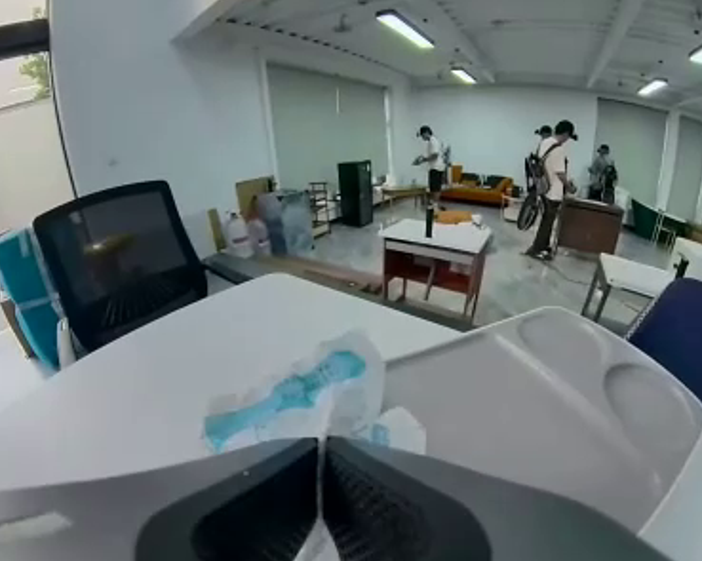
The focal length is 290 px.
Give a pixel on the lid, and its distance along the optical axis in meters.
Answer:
[567, 385], 0.193 meters

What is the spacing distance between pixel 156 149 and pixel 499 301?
3.51m

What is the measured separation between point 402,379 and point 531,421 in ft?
0.34

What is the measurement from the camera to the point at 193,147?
261.8 centimetres

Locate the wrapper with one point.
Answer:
[290,390]

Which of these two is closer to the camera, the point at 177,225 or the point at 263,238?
the point at 177,225

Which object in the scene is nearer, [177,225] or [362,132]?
[177,225]

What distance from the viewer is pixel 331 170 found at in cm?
458.9

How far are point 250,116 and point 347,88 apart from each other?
225.0 cm

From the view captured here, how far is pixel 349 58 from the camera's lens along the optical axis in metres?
4.14

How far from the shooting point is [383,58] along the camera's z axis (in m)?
4.33

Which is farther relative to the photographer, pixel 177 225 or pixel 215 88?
pixel 215 88

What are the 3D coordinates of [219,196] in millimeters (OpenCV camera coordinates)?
(-1480, -974, 3003)

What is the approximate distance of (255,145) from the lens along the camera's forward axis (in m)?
3.25

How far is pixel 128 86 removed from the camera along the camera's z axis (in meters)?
1.91

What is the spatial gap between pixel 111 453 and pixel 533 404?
40.1cm

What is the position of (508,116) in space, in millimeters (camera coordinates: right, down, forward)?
(2987, -3072, 4702)

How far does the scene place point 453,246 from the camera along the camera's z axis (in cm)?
154.4

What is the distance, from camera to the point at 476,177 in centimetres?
549.5
